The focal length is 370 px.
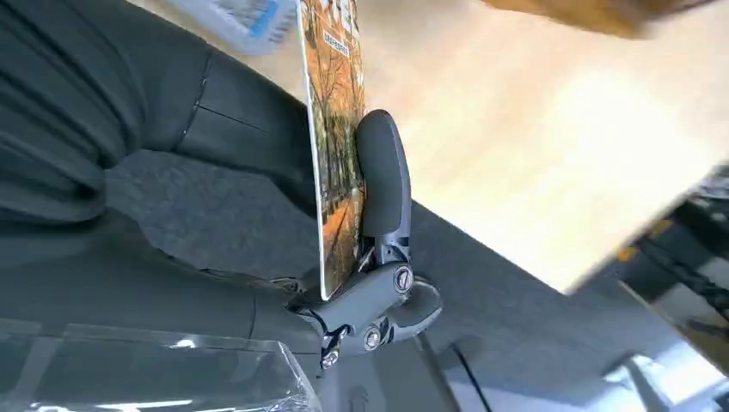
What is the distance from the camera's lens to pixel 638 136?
1.200 feet

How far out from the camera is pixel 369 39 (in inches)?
9.37

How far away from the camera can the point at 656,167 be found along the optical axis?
15.88 inches
